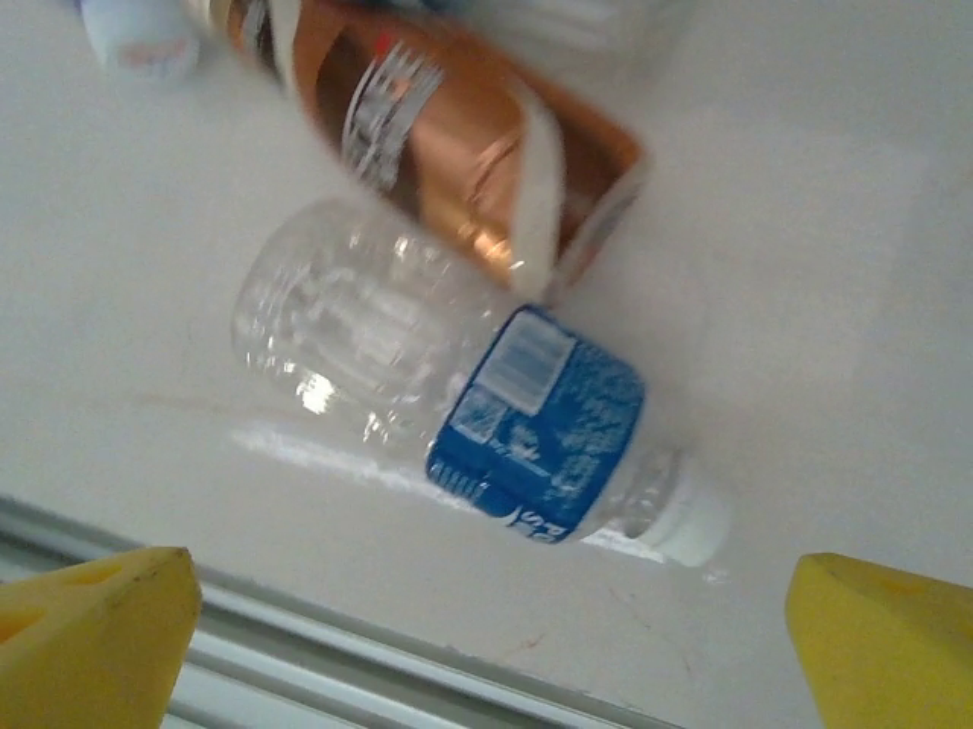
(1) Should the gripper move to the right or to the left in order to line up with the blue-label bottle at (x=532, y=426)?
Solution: Right.
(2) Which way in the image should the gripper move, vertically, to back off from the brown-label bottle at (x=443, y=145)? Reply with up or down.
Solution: Down.
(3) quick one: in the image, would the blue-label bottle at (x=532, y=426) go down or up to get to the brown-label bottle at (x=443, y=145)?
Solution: Up.
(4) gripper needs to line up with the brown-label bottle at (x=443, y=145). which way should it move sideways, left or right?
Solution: Left.
